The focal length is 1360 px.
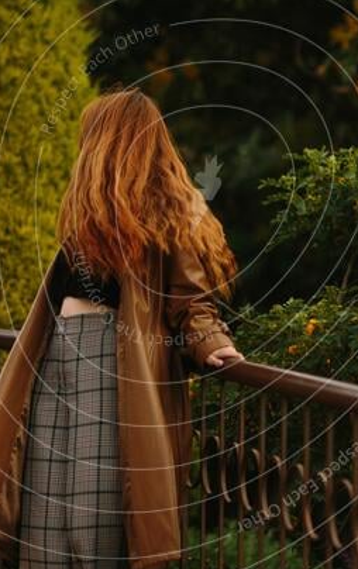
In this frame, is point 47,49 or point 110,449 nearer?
point 110,449

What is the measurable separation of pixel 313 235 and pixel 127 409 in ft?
4.07

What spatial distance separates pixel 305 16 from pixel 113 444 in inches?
338

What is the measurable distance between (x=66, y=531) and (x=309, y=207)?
143 centimetres

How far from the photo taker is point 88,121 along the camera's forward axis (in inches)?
161

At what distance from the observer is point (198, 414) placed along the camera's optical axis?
471 cm

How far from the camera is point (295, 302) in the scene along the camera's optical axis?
4.72 m

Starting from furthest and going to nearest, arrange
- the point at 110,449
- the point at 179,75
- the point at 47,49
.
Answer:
1. the point at 179,75
2. the point at 47,49
3. the point at 110,449

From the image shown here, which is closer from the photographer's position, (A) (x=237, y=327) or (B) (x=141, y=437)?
(B) (x=141, y=437)

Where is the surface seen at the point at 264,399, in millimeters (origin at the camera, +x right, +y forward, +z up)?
(244, 3894, -329)

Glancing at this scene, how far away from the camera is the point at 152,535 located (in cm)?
396

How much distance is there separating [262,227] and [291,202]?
911 cm

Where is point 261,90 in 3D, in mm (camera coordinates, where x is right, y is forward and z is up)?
(844, 13821, 1985)

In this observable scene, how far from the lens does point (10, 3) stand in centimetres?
617

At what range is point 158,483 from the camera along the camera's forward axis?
3.93 meters

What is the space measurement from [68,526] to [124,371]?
566 millimetres

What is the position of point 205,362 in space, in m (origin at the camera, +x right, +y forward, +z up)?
(0.08, 3.96, -0.23)

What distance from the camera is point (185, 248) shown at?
399cm

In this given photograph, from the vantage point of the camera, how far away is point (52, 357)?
410cm

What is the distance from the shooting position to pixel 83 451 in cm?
407

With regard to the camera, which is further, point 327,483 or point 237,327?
point 237,327

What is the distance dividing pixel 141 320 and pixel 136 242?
8.9 inches

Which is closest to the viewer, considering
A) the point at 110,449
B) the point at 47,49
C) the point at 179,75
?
the point at 110,449
